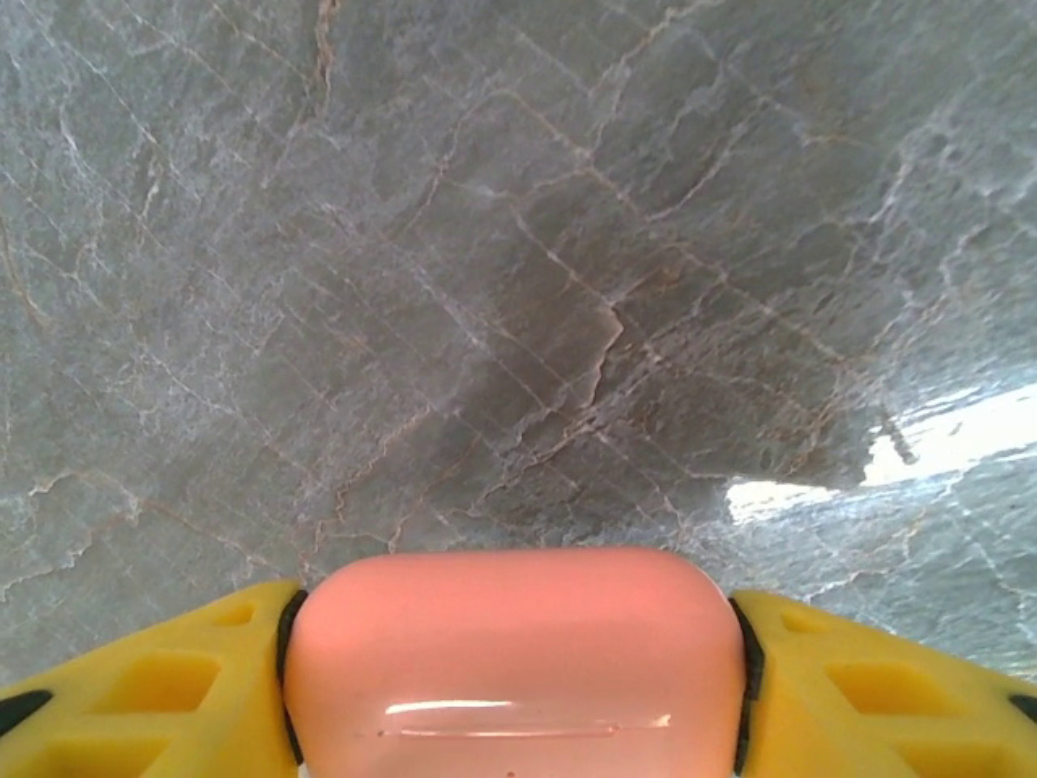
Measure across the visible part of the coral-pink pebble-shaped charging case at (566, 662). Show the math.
Real span ~ 5.5 cm
Endpoints: (287, 662), (742, 662)
Span in pixels = 742 - 287 = 455 px
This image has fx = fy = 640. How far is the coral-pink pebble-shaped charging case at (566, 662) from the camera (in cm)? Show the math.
Distance = focal length * real span / span in pixels = 640 * 5.5 / 455 = 7.7 cm
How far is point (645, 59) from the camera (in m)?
0.087
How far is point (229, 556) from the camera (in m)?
0.165
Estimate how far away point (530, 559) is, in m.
0.081
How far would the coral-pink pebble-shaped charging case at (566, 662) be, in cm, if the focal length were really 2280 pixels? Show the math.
Distance = focal length * real span / span in pixels = 2280 * 5.5 / 455 = 27.6 cm
